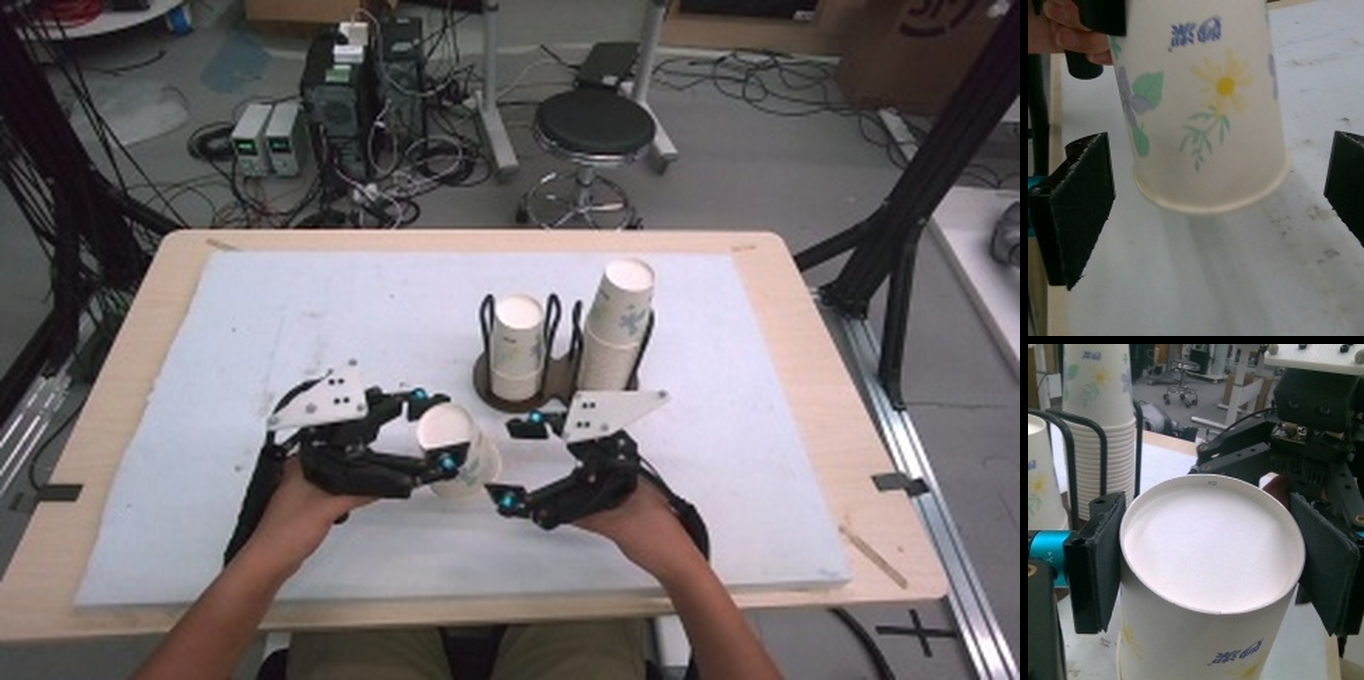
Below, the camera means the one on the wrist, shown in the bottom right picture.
distance the spot at [1171, 381] to the cup at [1210, 581] (millimeters) = 4065
the spot at [1324, 632] vs the cup at [1210, 581] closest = cup at [1210, 581]
the spot at [1171, 381] or the spot at [1105, 467] farther away = spot at [1171, 381]
the spot at [1059, 381] depth from viewpoint (millimeters) = 2019
the spot at [1311, 508] observed depth (millimeters) = 95
